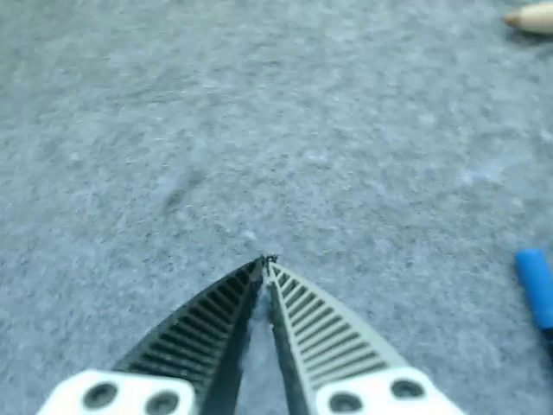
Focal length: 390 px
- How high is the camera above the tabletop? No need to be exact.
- Around 0.17 m.
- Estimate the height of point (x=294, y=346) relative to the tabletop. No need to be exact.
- Around 0.07 m.
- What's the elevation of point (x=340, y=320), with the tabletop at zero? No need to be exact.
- Around 0.06 m.
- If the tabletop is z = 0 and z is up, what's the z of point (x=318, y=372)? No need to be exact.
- Around 0.08 m.
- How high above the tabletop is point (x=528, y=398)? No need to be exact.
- Around 0.00 m.
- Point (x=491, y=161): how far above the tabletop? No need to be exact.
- Around 0.00 m.
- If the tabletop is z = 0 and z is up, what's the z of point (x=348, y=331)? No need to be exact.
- Around 0.07 m.
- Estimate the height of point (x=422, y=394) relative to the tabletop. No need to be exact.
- Around 0.08 m.
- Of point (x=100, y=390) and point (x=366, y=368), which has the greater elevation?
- Point (x=100, y=390).
